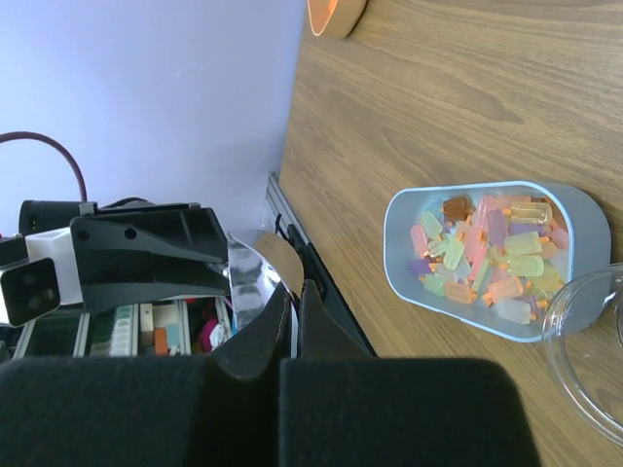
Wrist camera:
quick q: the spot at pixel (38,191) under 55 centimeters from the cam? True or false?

false

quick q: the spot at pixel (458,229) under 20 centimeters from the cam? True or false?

false

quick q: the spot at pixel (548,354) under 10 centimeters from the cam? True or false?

false

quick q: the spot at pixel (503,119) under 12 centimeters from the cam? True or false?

false

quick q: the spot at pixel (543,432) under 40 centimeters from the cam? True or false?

true

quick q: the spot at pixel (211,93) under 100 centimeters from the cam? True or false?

true

